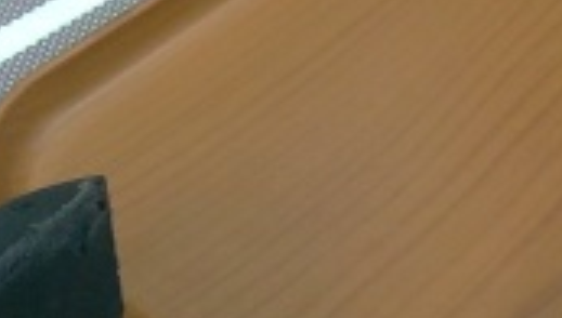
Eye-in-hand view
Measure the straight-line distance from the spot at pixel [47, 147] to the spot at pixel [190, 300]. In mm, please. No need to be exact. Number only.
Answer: 56
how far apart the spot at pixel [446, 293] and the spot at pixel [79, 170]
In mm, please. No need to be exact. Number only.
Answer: 93
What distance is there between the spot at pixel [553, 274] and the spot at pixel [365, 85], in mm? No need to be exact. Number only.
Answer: 72
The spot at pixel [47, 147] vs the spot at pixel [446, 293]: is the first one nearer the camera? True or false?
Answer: false
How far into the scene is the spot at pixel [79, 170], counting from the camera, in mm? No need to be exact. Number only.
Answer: 180
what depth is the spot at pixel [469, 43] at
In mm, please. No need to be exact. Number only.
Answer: 204
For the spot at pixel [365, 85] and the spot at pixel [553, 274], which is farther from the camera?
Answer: spot at pixel [365, 85]
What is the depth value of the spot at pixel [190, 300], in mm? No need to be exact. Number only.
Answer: 159
